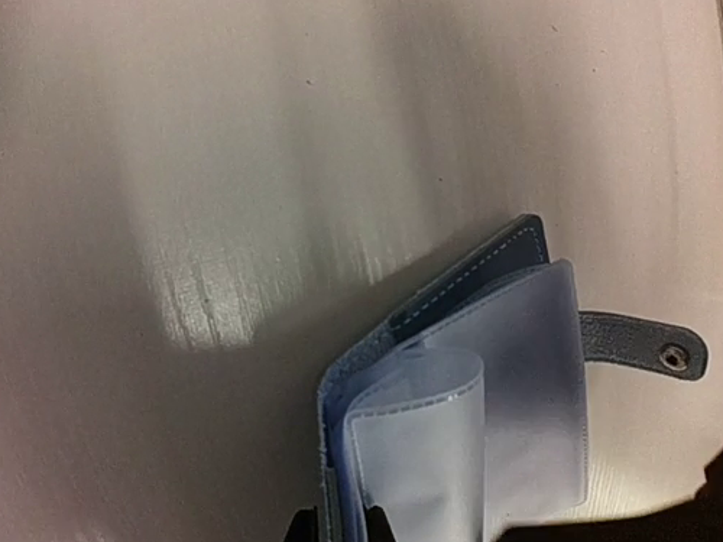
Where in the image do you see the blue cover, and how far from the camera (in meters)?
[469, 286], 0.123 meters

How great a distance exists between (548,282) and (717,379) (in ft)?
0.916

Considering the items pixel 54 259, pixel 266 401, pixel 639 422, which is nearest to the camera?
pixel 54 259

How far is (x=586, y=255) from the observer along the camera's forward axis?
0.523ft

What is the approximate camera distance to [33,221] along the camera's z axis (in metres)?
0.074

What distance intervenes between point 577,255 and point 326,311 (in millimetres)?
96

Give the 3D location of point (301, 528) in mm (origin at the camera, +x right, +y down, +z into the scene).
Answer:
(-11, 47, 81)

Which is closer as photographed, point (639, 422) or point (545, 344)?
point (545, 344)

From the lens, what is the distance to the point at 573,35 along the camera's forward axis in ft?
0.463

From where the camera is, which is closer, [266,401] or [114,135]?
[114,135]

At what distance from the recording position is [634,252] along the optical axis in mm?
180

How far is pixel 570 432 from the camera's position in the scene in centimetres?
14.3

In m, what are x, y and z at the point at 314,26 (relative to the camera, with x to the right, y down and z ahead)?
(-0.010, -0.052, 0.096)

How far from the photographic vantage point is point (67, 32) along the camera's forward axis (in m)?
0.071

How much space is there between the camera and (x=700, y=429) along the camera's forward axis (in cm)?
29.1

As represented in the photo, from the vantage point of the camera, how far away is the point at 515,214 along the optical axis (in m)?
0.136

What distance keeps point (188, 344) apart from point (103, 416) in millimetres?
23
